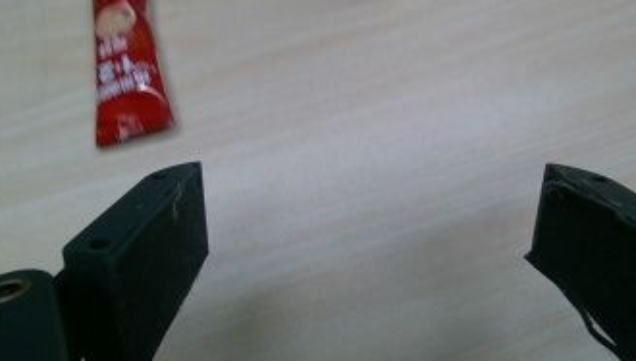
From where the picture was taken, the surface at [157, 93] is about 14.3 cm away.
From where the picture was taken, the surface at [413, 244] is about 12.2 cm away.
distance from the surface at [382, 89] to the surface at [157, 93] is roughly 7.9 cm
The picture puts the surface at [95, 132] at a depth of 14.5 cm.
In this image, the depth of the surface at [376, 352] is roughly 10.9 cm.
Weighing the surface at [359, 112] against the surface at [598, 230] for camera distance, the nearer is the surface at [598, 230].
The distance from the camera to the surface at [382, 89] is 14.8 cm.
